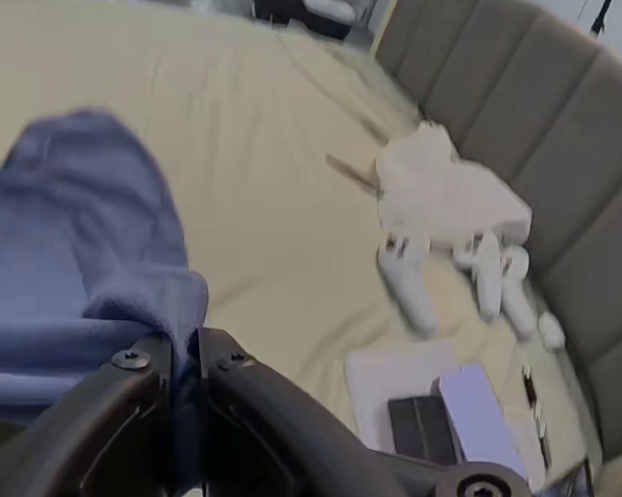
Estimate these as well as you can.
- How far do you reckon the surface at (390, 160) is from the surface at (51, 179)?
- approx. 49.7 centimeters
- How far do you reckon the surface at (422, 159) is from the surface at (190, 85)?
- approx. 39.9 centimeters
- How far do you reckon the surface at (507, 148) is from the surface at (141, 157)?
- approx. 61.2 centimeters
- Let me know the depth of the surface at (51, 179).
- approx. 34.4 centimeters
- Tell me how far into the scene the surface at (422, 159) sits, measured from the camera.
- approx. 63.3 centimeters
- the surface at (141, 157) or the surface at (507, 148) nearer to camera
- the surface at (141, 157)
